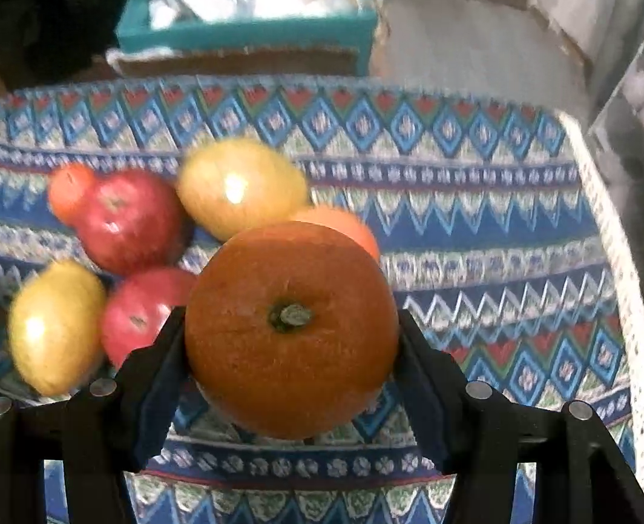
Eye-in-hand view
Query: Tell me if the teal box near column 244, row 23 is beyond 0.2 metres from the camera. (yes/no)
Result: Yes.
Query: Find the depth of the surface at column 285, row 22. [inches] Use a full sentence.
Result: From where the picture was taken, the surface at column 285, row 22 is about 15.4 inches away.
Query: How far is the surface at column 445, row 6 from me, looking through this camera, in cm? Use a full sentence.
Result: The depth of the surface at column 445, row 6 is 115.4 centimetres.
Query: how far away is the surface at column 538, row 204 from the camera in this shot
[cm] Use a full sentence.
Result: The surface at column 538, row 204 has a depth from the camera of 27.3 centimetres.
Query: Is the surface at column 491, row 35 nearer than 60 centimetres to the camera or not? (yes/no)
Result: No.
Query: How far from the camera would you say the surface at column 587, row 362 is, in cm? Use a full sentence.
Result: The distance between the lens and the surface at column 587, row 362 is 21.6 centimetres.
